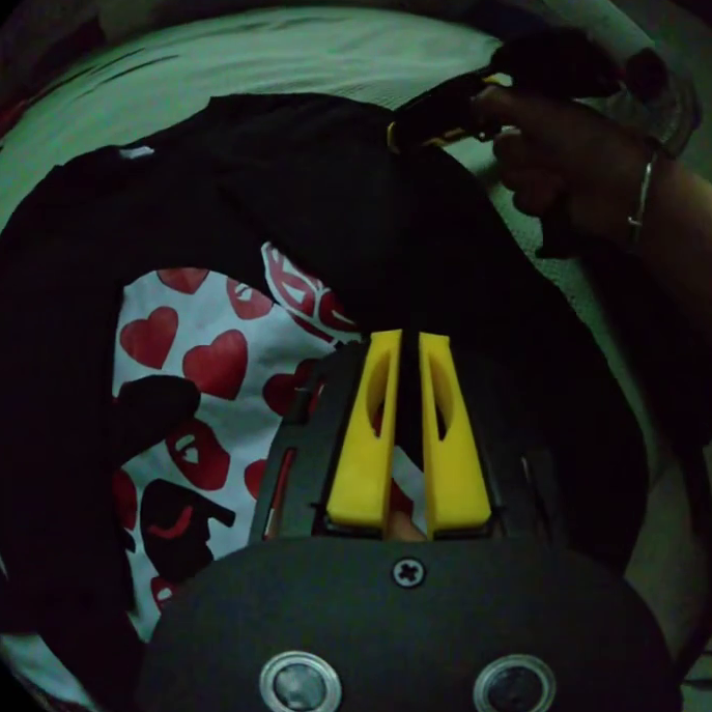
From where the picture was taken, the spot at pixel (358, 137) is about twelve inches away.
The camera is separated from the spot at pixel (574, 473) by eight inches.
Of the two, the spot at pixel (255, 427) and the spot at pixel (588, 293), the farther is the spot at pixel (588, 293).
